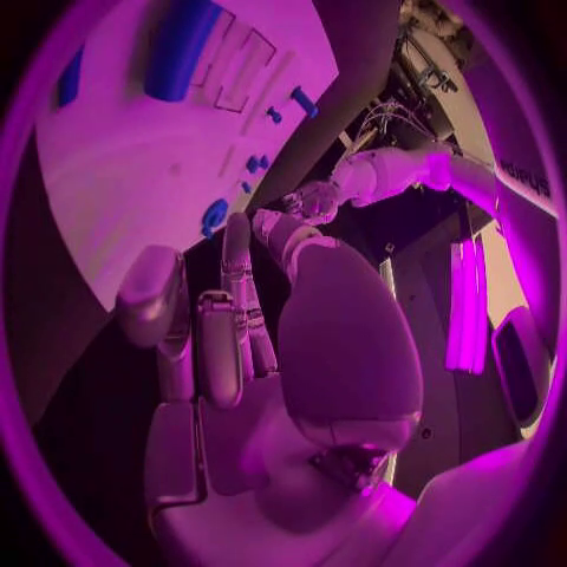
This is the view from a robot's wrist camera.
The range from the camera to the surface at x=246, y=109 is 15 cm.
From the camera's viewpoint, the farther of the surface at x=281, y=135 and the surface at x=324, y=138 is the surface at x=324, y=138.
Measured from the camera, the surface at x=241, y=174 is 28 cm away.
The depth of the surface at x=221, y=168 is 22 cm.
The picture puts the surface at x=228, y=145 at a depth of 19 cm.
